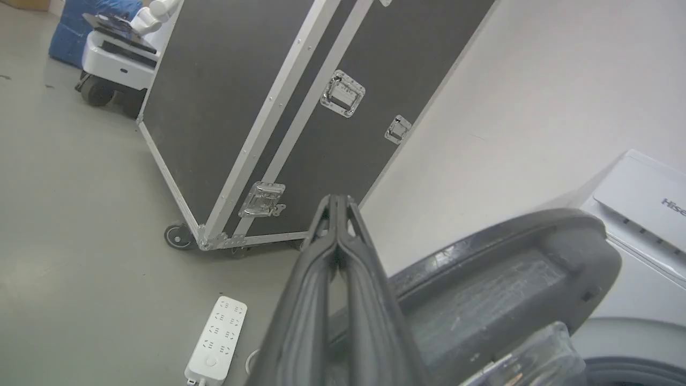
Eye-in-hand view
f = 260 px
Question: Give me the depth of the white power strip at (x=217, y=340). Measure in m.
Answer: 0.689 m

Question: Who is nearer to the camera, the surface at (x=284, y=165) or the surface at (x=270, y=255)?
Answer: the surface at (x=284, y=165)

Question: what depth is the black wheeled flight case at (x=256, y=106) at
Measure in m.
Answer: 0.703 m

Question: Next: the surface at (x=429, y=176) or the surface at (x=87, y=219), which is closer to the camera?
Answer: the surface at (x=87, y=219)

